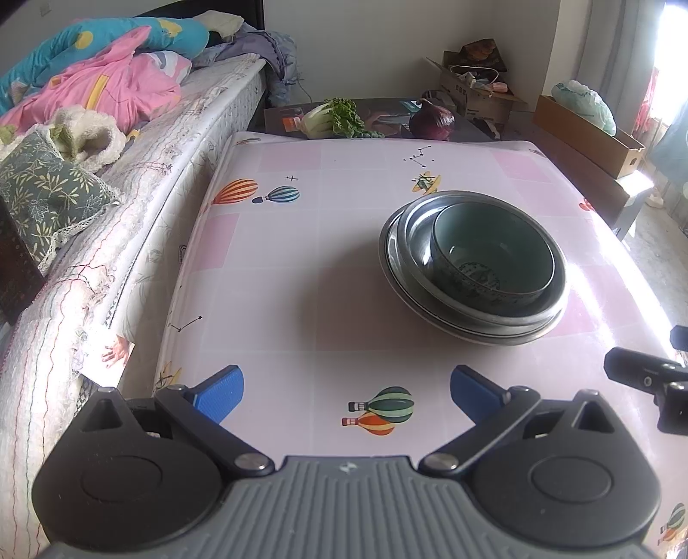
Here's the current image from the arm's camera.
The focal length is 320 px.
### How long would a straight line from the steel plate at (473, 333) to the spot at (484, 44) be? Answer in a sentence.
The actual distance between the steel plate at (473, 333) and the spot at (484, 44) is close to 1883 millimeters.

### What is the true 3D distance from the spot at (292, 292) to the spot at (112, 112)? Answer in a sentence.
The actual distance between the spot at (292, 292) and the spot at (112, 112) is close to 622 millimeters.

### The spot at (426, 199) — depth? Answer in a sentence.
The distance between the lens and the spot at (426, 199) is 306 millimeters.

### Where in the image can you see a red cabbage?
(432, 121)

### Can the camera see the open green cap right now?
No.

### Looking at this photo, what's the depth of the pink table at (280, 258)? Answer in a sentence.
The range from the camera to the pink table at (280, 258) is 341 millimeters.

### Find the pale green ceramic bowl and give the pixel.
(495, 262)

